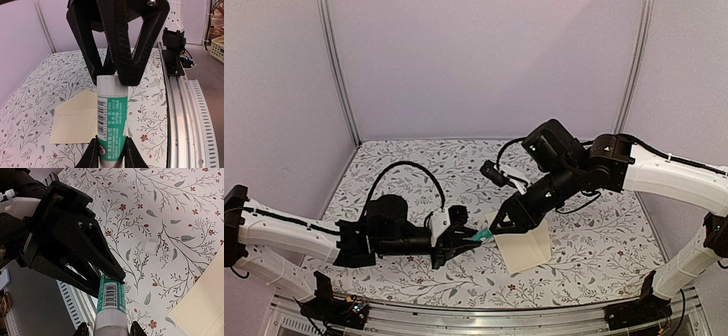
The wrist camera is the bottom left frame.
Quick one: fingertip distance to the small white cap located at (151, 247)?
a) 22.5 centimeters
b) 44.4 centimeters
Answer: a) 22.5 centimeters
